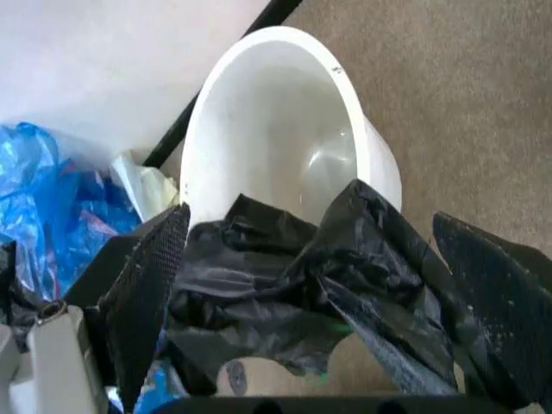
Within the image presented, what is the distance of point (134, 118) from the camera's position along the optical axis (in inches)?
27.74

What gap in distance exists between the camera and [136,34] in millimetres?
528

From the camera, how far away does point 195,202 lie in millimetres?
389

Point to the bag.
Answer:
(293, 285)

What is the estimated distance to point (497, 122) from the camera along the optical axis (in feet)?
1.29

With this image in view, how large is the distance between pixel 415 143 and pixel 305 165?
0.19 meters

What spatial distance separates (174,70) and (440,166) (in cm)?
55.6

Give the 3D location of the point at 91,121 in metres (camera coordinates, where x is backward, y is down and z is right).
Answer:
(-0.661, -0.158, -0.435)

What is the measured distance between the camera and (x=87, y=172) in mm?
749

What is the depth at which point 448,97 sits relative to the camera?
42.8cm

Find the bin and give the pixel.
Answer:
(259, 147)

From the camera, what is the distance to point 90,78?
567 millimetres

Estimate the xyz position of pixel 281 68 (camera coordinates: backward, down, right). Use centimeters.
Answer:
(-35.3, -13.4, 1.0)

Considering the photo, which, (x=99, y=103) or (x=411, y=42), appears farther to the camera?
(x=99, y=103)

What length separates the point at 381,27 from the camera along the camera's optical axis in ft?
1.61

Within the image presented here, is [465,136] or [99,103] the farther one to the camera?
[99,103]

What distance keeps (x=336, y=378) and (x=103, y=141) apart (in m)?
0.71

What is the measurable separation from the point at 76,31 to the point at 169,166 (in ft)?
1.27

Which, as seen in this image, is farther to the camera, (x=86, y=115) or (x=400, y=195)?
(x=86, y=115)
